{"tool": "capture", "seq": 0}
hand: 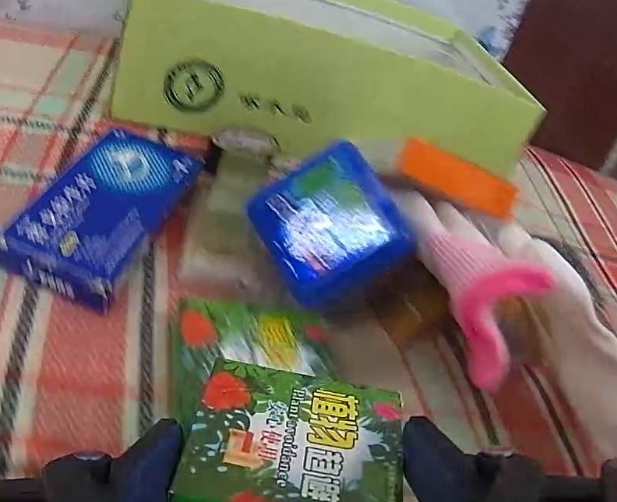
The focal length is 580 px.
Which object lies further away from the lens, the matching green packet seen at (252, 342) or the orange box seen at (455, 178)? the orange box
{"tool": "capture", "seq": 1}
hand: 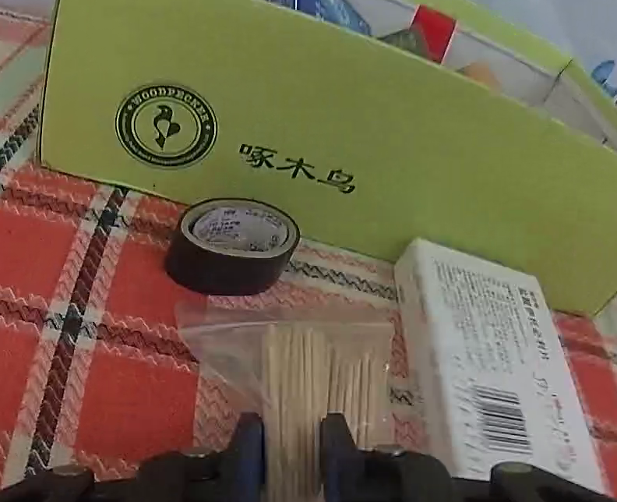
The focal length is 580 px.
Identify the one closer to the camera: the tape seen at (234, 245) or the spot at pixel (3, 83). the tape seen at (234, 245)
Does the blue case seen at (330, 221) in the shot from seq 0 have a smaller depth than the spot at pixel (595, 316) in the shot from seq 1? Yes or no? yes
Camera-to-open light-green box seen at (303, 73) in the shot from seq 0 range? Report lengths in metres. approximately 0.330 m
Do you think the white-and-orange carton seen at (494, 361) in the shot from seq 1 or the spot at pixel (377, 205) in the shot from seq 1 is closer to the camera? the white-and-orange carton seen at (494, 361) in the shot from seq 1
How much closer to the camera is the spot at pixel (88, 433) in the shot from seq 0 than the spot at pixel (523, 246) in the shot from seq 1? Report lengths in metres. 0.058 m
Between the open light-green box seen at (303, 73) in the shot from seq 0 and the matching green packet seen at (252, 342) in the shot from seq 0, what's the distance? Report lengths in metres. approximately 0.180 m
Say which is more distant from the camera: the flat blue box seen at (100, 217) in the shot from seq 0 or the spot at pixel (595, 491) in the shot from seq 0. the flat blue box seen at (100, 217) in the shot from seq 0
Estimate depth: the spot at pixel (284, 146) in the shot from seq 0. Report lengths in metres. approximately 0.361 m
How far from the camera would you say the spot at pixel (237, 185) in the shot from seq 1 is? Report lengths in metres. approximately 0.213 m
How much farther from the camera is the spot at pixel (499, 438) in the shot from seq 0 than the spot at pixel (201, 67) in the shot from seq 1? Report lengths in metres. 0.066 m
